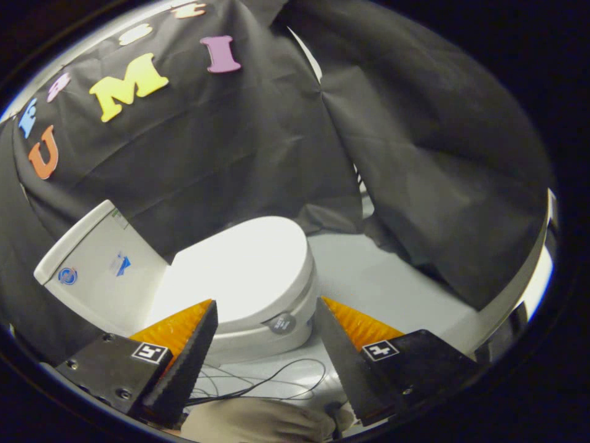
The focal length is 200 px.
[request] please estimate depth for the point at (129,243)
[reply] In this image, the depth of the point at (129,243) is roughly 461 mm.
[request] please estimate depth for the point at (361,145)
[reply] In this image, the depth of the point at (361,145) is roughly 681 mm.
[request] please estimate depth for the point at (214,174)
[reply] In this image, the depth of the point at (214,174) is roughly 974 mm.
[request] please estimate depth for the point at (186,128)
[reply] In this image, the depth of the point at (186,128) is roughly 758 mm.
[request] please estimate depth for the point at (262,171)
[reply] In this image, the depth of the point at (262,171) is roughly 1069 mm.
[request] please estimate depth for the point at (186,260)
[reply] In this image, the depth of the point at (186,260) is roughly 524 mm.
